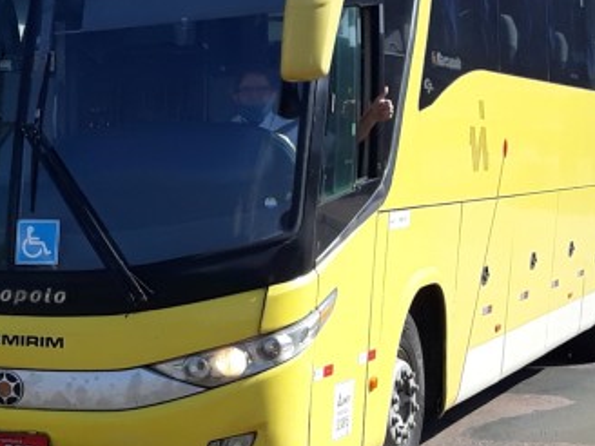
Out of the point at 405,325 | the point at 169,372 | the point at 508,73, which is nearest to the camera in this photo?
the point at 169,372

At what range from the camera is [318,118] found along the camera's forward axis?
20.8 feet

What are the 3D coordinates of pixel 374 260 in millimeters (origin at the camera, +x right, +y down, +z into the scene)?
(338, 162, 7040)

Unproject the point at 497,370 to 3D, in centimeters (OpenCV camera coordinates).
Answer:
(118, 87, 954)

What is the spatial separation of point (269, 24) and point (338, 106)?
496 mm

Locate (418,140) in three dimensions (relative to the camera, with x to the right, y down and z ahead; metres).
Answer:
(0.58, -0.40, 7.68)

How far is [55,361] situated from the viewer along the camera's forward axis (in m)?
6.16

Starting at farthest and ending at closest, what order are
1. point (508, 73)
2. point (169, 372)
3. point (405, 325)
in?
point (508, 73), point (405, 325), point (169, 372)

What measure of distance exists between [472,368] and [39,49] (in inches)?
138

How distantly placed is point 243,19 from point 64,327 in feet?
4.69

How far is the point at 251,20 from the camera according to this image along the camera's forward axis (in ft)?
21.0

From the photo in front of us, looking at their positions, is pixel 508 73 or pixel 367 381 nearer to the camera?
pixel 367 381

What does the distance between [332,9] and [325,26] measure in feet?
0.25

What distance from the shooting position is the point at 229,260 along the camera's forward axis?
6.11m

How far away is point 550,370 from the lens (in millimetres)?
12519

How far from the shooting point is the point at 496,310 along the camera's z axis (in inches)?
367

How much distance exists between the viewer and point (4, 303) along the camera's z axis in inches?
245

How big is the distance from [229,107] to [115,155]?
1.61ft

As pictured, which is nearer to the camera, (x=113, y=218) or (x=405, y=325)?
(x=113, y=218)

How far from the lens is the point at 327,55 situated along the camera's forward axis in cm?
577

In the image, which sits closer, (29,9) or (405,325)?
(29,9)

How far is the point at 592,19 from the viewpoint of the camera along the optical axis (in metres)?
12.1

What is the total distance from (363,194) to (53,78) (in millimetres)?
1457
